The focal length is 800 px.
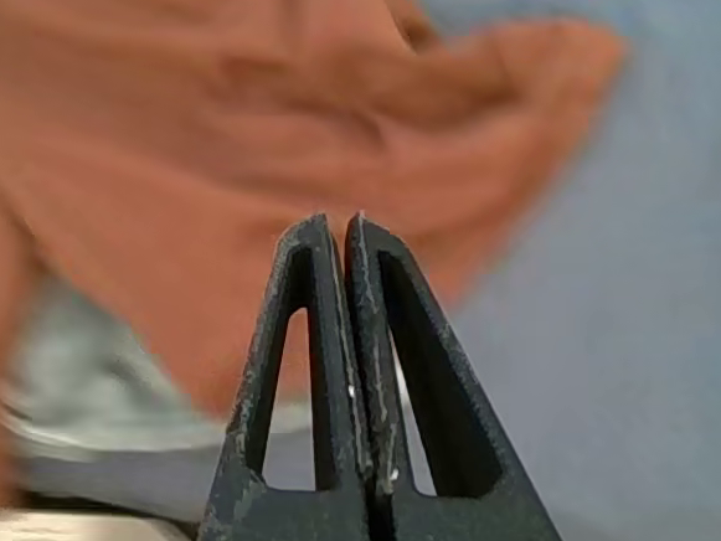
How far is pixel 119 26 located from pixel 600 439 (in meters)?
0.340

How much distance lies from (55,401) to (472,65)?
0.293 metres

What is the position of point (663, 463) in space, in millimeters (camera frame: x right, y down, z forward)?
(157, 101, 438)

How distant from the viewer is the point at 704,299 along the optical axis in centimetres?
44.3

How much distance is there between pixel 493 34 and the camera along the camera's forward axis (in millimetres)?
425

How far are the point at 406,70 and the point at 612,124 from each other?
0.404 ft

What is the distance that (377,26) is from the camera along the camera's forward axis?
40.9 cm

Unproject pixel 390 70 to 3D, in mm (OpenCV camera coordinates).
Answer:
(14, -102, 407)

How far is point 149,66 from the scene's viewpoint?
421mm

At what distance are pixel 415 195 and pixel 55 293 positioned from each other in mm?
203

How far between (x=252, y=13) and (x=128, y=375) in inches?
8.46

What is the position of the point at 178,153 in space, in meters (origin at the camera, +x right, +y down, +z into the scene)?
(-0.102, -0.066, 0.437)

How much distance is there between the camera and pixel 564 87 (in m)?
0.423

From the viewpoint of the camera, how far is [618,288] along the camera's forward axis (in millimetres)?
447

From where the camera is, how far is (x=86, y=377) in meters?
0.443

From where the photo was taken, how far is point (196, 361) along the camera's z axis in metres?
0.407

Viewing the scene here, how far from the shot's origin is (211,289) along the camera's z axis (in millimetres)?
414

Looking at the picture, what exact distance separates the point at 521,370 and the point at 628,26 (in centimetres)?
19.6
